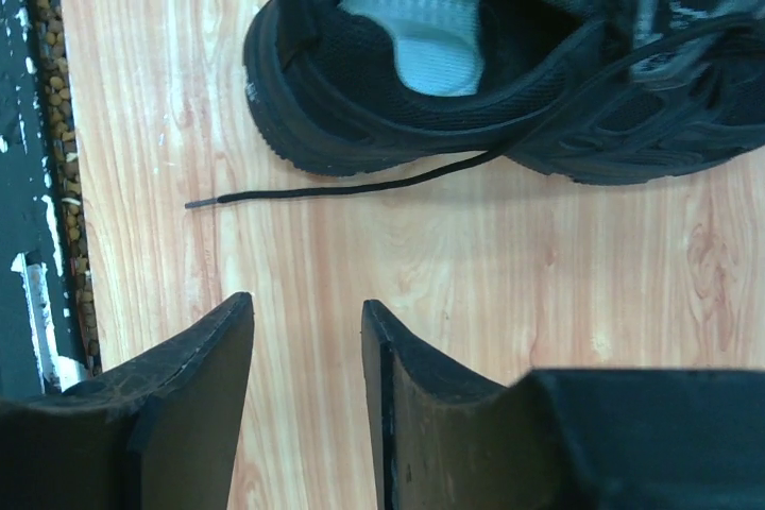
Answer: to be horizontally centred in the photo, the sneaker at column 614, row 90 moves left.
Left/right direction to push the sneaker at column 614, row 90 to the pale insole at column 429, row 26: left.
